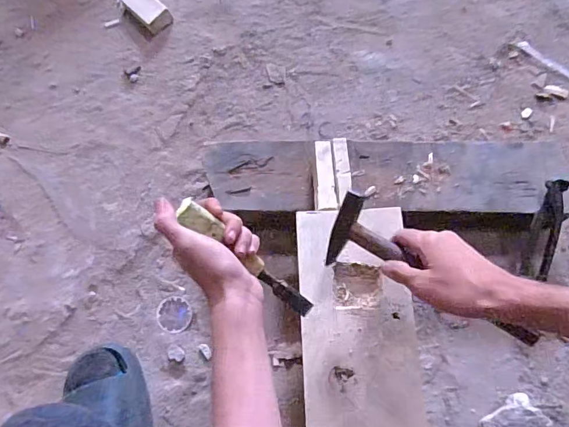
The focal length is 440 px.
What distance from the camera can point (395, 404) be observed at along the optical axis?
1.645ft

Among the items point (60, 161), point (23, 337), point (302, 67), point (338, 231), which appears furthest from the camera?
point (302, 67)

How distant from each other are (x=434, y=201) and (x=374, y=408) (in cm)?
29.8

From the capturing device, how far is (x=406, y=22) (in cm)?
81.3

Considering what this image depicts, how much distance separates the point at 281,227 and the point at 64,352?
0.37m

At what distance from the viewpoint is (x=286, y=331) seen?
657 millimetres

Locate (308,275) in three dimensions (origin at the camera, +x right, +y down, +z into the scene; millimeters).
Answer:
(30, 77, 553)

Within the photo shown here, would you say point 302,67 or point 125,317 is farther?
point 302,67

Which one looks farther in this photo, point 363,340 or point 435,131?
point 435,131

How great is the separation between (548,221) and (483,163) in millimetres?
118

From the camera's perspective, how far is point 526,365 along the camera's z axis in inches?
24.74

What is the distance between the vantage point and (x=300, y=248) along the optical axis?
0.56 meters

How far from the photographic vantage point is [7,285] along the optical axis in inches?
26.38

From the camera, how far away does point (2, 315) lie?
659 mm

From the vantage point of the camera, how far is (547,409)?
23.85 inches

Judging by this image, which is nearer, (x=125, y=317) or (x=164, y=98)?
(x=125, y=317)

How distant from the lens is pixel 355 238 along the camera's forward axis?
48.9 cm

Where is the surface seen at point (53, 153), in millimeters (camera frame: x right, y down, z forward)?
(-383, -99, 735)

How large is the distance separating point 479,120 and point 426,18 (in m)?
0.22

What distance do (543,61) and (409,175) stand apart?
14.94 inches

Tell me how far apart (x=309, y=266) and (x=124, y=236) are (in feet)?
1.05

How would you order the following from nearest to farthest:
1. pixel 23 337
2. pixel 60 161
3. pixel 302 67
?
pixel 23 337 → pixel 60 161 → pixel 302 67

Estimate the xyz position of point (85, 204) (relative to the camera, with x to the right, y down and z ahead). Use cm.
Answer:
(-31.7, -1.4, 70.5)
